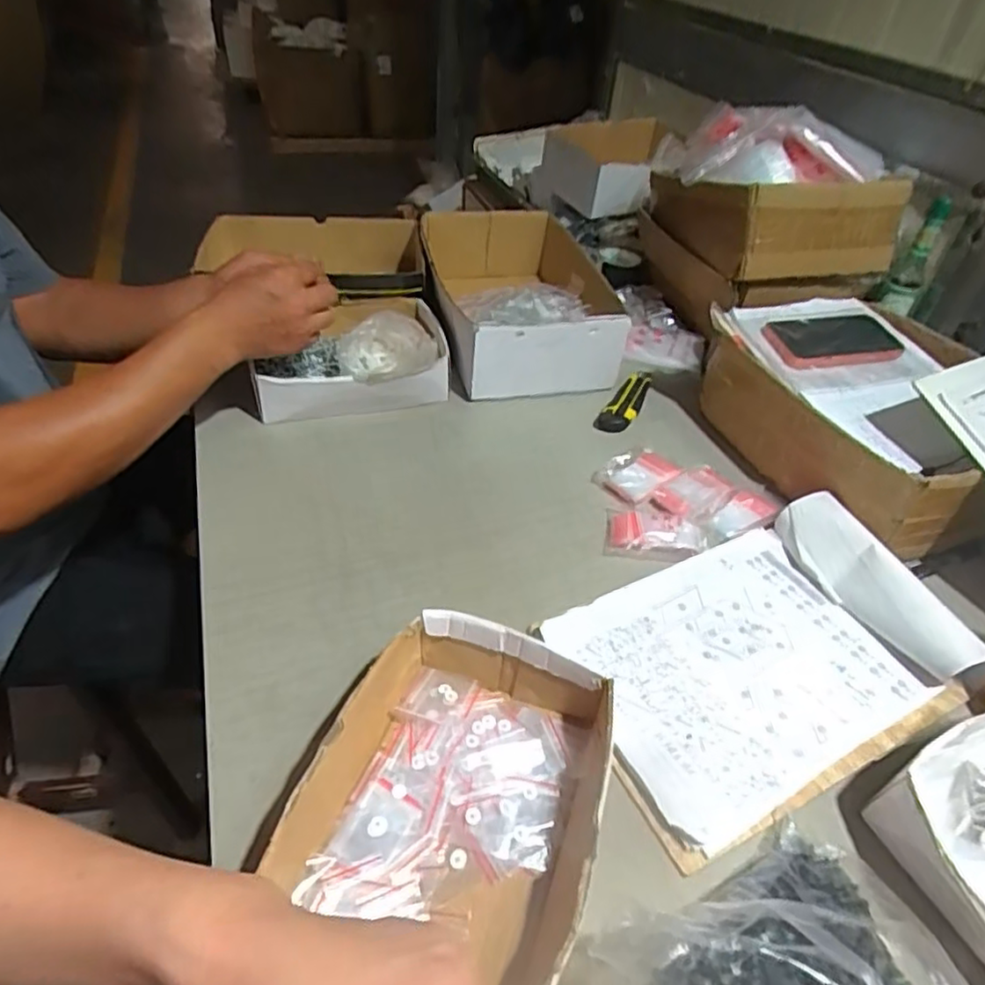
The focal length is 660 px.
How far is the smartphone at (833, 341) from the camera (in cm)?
75.5
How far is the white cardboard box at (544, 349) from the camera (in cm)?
90.5
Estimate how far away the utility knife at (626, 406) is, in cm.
84.2
